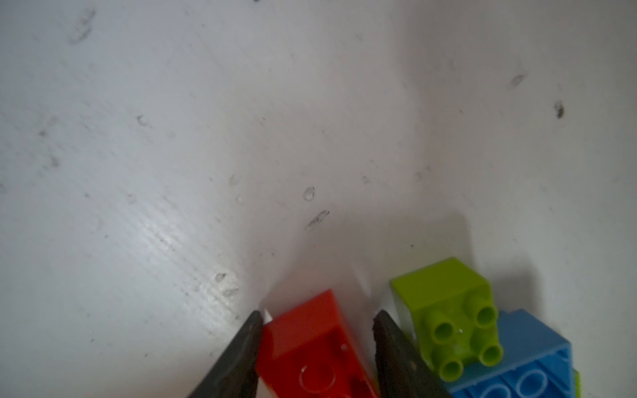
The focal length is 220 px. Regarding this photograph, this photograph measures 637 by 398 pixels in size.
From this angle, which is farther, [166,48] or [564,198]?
[564,198]

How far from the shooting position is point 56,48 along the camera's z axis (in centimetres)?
7.2

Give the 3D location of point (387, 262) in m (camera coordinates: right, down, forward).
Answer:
(0.030, 0.028, 0.098)

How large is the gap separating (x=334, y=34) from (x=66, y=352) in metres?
0.156

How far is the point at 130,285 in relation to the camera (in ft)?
0.290

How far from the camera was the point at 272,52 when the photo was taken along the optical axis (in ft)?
0.257

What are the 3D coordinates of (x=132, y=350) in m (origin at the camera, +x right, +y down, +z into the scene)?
(-0.077, 0.061, 0.093)

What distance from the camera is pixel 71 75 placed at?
74 mm

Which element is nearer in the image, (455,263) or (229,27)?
(229,27)

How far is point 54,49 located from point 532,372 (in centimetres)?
20.7

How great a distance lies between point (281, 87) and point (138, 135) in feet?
0.174

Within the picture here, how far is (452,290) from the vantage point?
8.6 cm

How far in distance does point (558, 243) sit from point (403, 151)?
8.9cm

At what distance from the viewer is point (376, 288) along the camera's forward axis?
0.100 m

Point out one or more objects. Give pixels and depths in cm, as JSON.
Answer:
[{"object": "red lego", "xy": [307, 347], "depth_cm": 7.9}]

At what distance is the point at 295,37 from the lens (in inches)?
3.09

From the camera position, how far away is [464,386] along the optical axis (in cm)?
8.7
